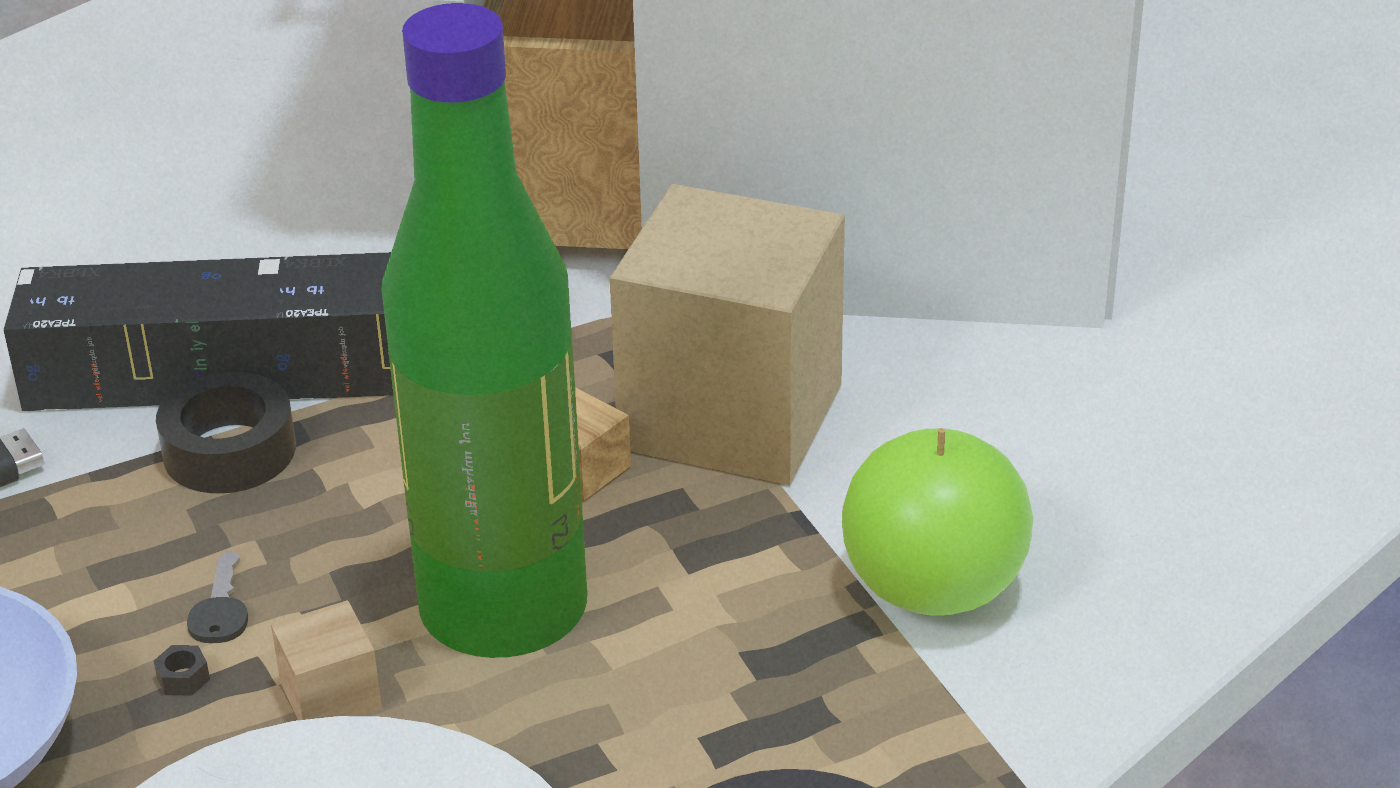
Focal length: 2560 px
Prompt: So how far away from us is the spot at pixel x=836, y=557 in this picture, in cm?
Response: 92.1 cm

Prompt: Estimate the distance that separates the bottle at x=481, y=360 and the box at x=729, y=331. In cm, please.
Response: 13.9 cm

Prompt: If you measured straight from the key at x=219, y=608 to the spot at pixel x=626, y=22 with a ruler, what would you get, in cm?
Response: 41.2 cm

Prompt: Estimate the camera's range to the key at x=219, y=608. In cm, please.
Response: 90.2 cm

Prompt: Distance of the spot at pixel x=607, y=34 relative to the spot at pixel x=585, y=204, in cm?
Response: 17.1 cm

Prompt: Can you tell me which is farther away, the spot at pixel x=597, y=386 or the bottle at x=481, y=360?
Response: the spot at pixel x=597, y=386

